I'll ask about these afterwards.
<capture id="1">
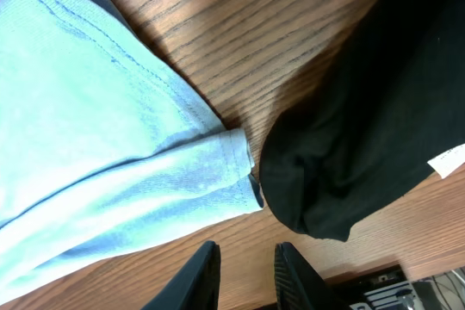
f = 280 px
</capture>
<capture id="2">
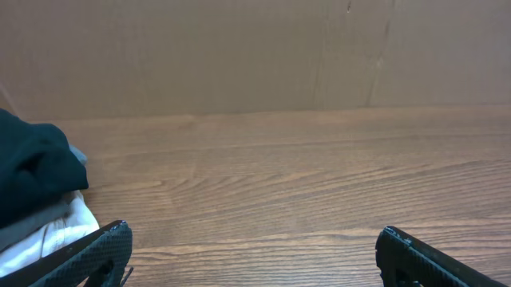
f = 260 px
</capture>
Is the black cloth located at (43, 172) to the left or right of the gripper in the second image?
left
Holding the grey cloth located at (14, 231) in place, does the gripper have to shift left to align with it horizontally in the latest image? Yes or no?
yes
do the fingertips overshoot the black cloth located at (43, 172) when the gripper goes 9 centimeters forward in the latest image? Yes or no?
no
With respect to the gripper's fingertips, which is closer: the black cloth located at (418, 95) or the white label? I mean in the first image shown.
black cloth
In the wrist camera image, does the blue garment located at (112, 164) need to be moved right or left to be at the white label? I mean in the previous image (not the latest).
right
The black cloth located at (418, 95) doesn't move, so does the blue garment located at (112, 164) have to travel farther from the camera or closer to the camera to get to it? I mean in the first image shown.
closer
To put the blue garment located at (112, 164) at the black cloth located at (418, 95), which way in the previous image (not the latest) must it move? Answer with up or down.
up
